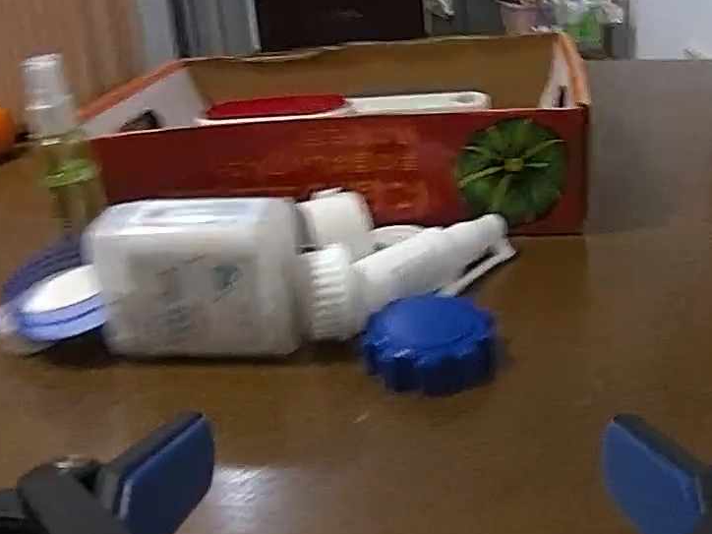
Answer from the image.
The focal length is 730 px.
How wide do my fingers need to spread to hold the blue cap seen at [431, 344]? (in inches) 2.0 in.
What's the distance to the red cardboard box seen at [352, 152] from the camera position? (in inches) 14.7 in.
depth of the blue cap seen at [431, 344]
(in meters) 0.269 m.
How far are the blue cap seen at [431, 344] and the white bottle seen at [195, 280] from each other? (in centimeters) 9.5 cm.
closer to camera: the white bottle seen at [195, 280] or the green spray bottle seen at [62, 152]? The white bottle.
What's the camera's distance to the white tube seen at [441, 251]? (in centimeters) 32.4 cm.
